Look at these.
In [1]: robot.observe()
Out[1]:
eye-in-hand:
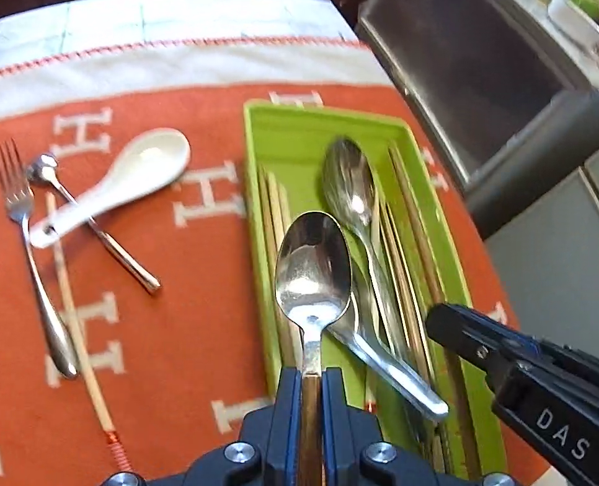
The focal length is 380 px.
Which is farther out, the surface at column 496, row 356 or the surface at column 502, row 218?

Farther: the surface at column 502, row 218

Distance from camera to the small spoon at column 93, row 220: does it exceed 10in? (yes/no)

No.

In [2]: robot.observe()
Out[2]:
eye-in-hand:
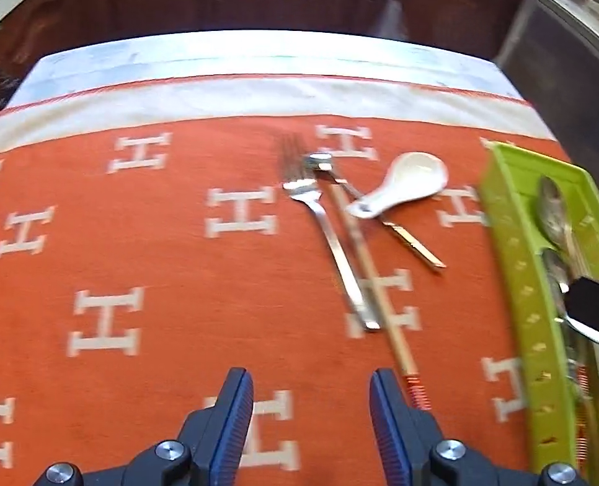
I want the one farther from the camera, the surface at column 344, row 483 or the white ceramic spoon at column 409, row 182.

The white ceramic spoon at column 409, row 182 is deeper.

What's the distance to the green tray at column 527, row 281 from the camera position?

Somewhere near 9.0in.

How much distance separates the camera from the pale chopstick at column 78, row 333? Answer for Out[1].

Maybe 7.1in.

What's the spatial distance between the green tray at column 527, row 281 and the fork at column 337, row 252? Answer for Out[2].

Close to 5.3in.

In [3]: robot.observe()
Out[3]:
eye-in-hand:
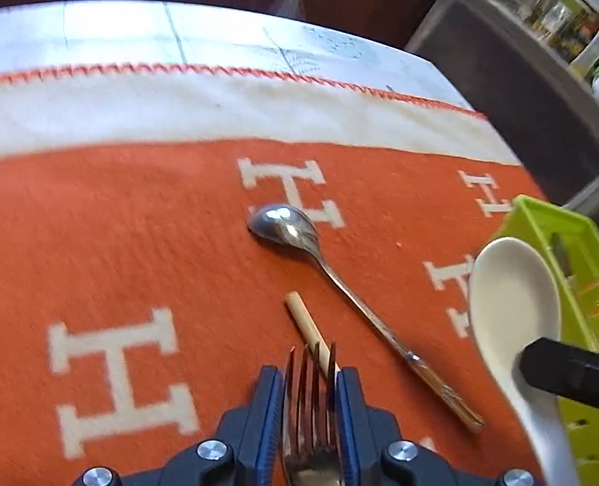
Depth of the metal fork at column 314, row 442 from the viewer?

4.5in, roughly.

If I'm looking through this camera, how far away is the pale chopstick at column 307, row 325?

5.6in from the camera.

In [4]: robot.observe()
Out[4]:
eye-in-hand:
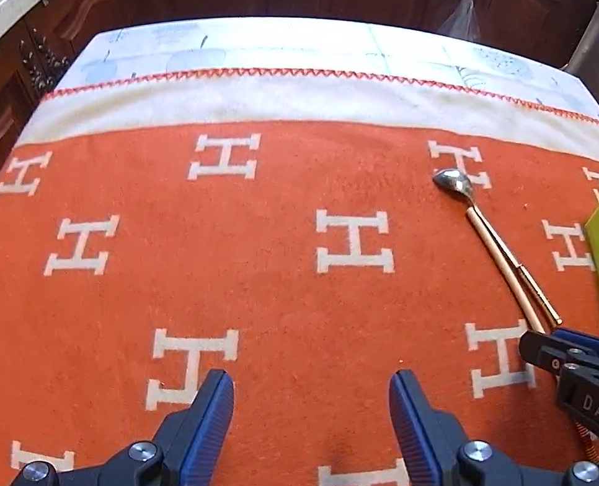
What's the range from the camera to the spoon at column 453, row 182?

That's 10.2in.

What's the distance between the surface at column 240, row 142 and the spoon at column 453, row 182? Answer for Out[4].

roughly 6.1in

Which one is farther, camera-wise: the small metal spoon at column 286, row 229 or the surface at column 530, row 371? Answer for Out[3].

The small metal spoon at column 286, row 229 sits farther back.

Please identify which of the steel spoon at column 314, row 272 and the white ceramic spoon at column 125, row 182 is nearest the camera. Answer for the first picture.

The steel spoon, it seems.

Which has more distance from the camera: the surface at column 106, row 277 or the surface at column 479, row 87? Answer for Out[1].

the surface at column 479, row 87

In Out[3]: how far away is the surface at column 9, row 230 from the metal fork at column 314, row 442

Looks like 5.5in.

